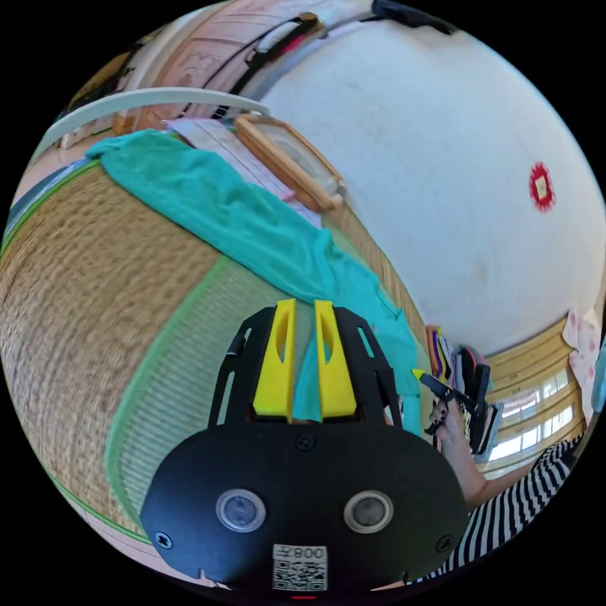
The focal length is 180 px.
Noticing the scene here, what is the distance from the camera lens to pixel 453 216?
0.783 metres

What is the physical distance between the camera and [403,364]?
742mm

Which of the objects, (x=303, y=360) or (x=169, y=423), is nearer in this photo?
(x=169, y=423)

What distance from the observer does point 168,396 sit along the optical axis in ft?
0.622

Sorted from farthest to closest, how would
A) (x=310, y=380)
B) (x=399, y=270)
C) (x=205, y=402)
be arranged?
(x=399, y=270), (x=310, y=380), (x=205, y=402)

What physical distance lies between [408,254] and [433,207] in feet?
1.259

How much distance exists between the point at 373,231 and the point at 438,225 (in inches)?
17.55

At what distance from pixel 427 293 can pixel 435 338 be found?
1.526 feet

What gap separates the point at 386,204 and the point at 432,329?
1274 millimetres

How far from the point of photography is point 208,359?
254mm

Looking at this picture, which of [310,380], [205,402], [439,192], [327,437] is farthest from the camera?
[439,192]

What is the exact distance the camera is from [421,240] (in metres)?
0.995

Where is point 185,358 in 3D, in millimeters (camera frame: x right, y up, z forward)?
(-184, -75, 229)

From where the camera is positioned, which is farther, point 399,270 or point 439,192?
point 399,270

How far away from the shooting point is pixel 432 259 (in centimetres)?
106.8

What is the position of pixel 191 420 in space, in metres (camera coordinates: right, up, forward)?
(-0.169, -0.165, 0.198)

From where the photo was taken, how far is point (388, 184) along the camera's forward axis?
31.57 inches

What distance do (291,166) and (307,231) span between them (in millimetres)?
235

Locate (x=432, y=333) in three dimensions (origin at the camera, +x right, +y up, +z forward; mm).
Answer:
(1233, -237, 1462)

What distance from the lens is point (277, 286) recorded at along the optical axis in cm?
40.0

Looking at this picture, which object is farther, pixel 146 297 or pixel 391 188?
pixel 391 188

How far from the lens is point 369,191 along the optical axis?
0.875 m

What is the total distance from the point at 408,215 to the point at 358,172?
40.2 centimetres
